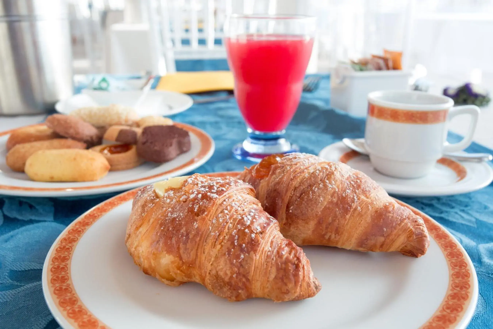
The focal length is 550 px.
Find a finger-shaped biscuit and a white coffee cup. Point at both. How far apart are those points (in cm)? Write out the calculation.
Finger-shaped biscuit: at (66, 165), depth ≈ 44.9 cm
White coffee cup: at (412, 130), depth ≈ 45.6 cm
Offset in the image plane ≈ 28.6 cm
Depth offset = 45.6 − 44.9 = 0.7 cm
Straight-line distance = √(offset in the image plane² + depth offset²) = √(28.6² + 0.7²) = 28.6 cm
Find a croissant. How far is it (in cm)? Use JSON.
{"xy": [215, 240], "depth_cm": 32.9}
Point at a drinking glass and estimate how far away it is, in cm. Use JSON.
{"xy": [267, 77], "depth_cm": 53.3}
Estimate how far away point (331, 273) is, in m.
0.347
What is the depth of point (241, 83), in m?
0.551
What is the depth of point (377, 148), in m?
0.476
